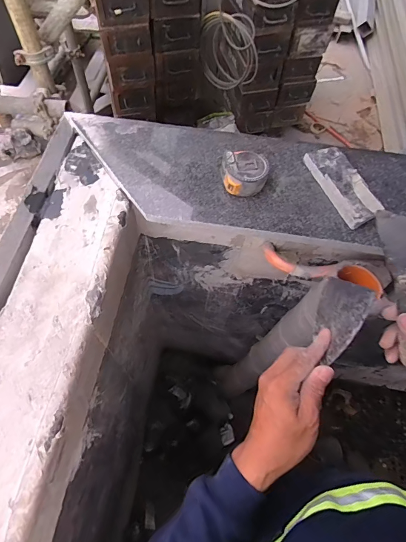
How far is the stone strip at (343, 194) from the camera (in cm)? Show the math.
Edge pixels: (316, 150), (368, 221)
Actual size ≈ 14.1 cm
Size in pixels = sqrt((368 - 316)^2 + (221 - 150)^2) = 88 px
Focal length ≈ 330 px
Depth = focal length * actual size / size in pixels = 330 * 14.1 / 88 = 52.9 cm
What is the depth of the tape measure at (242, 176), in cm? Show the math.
Edge pixels: (221, 173), (269, 173)
Actual size ≈ 7.5 cm
Size in pixels = 269 - 221 = 48 px
Depth = focal length * actual size / size in pixels = 330 * 7.5 / 48 = 51.6 cm
